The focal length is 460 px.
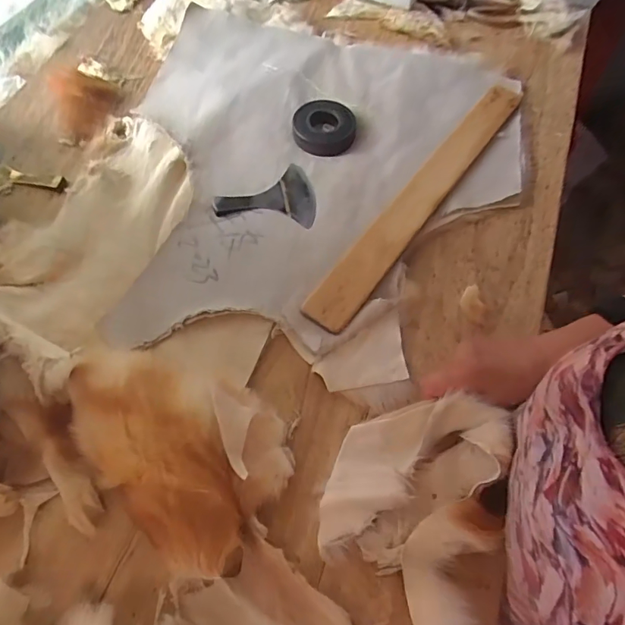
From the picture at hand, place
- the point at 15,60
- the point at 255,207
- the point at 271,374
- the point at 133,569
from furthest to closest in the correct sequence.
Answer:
the point at 15,60 → the point at 255,207 → the point at 271,374 → the point at 133,569

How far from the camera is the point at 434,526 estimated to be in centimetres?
39.3

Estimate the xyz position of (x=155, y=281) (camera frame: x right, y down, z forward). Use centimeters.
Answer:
(-17.2, -3.5, 51.1)

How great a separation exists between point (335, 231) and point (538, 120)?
1.232 ft

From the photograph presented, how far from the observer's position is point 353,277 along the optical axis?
53.6cm

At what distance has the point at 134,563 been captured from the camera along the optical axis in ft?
1.36

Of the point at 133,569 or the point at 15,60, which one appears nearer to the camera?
the point at 133,569

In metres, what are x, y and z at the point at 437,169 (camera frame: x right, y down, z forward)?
(0.168, -0.193, 0.625)

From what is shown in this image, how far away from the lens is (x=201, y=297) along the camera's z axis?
0.52 m

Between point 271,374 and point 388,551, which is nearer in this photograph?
point 388,551

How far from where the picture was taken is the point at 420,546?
388 mm

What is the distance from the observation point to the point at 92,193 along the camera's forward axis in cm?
56.7

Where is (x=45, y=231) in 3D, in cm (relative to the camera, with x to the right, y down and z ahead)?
(-30.7, -9.3, 53.2)

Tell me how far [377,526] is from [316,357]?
0.17m

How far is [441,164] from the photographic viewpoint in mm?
631

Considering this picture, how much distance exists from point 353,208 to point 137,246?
0.27 m

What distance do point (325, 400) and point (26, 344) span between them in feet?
0.94

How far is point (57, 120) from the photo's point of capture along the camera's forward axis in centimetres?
62.1

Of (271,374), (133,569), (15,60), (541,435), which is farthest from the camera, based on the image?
(15,60)

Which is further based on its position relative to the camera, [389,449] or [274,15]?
[274,15]

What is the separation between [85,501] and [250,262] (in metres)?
0.30

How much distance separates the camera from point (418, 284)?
559 mm

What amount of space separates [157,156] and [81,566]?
0.47 m
